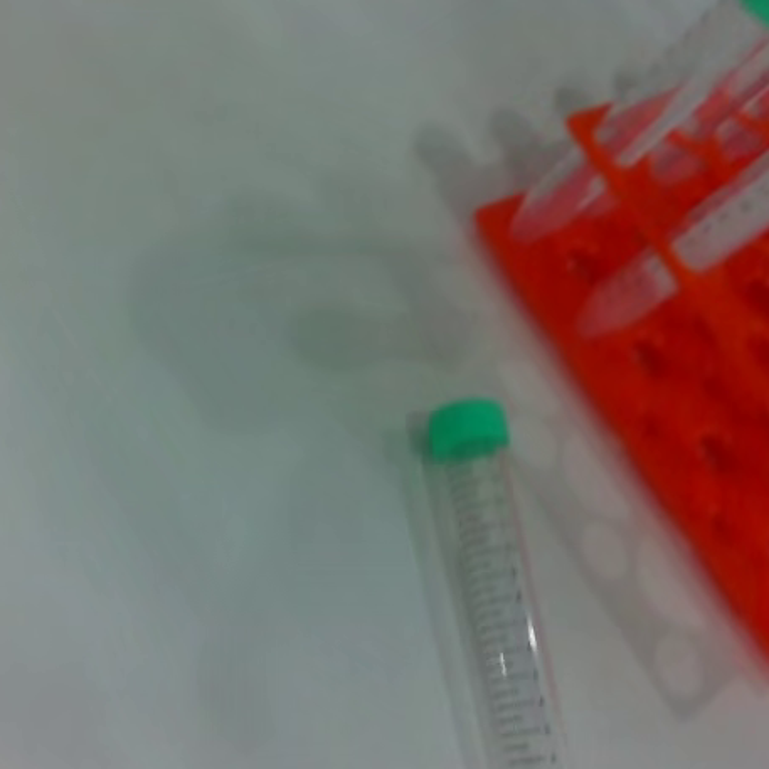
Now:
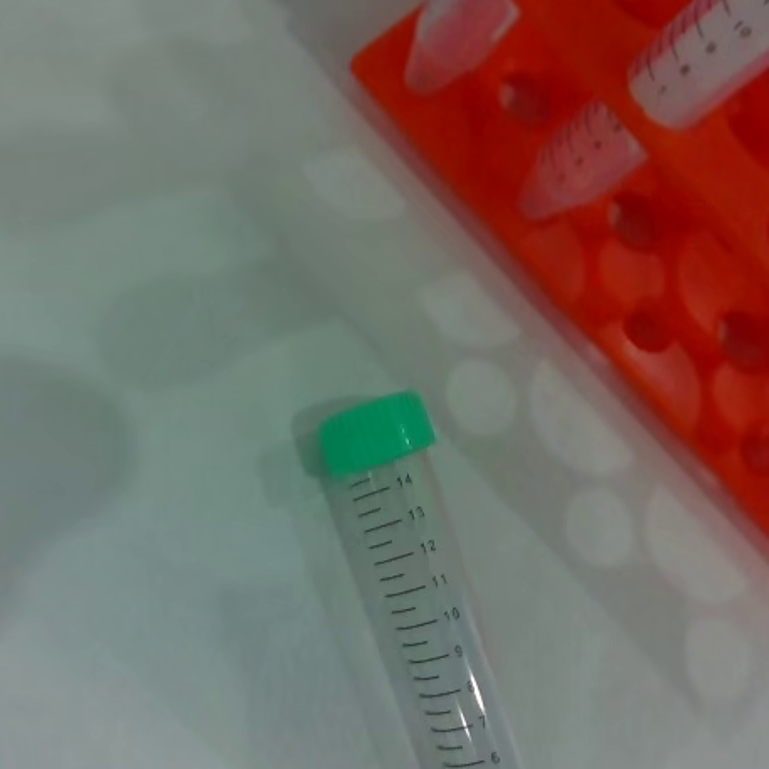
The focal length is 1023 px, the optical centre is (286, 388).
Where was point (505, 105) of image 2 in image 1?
[569, 269]
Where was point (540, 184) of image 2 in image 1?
[593, 308]
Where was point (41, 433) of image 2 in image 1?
[250, 371]
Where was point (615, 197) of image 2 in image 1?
[635, 344]
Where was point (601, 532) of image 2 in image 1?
[606, 555]
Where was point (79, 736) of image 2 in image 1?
[247, 562]
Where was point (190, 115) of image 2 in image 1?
[369, 217]
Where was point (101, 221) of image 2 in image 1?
[306, 260]
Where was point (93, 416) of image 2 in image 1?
[283, 371]
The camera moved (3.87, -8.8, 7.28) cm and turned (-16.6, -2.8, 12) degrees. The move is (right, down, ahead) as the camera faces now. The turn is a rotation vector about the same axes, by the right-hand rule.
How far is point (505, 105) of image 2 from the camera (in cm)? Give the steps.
In image 1: (569, 269)
Lens distortion: small
Without the rotation = (569, 269) rotated by (16.6, 2.8, -12) degrees = (584, -124)
Disparity in y = -124 - 105 = -229 px
Pixels from centre = -124 - 388 = -512 px
Depth = (focal length · move down - pixels from centre · move ahead) / disparity = (1023 · (-8.8) - (-512) · 7.28) / (-229) = (-9002.4 - (-3727.36)) / (-229) = -5275.04 / (-229) = 23.0 cm
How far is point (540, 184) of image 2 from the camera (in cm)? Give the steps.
In image 1: (593, 308)
Lens distortion: small
Without the rotation = (593, 308) rotated by (16.6, 2.8, -12) degrees = (616, -84)
Disparity in y = -84 - 184 = -268 px
Pixels from centre = -84 - 388 = -472 px
Depth = (focal length · move down - pixels from centre · move ahead) / disparity = (1023 · (-8.8) - (-472) · 7.28) / (-268) = (-9002.4 - (-3436.16)) / (-268) = -5566.24 / (-268) = 20.8 cm
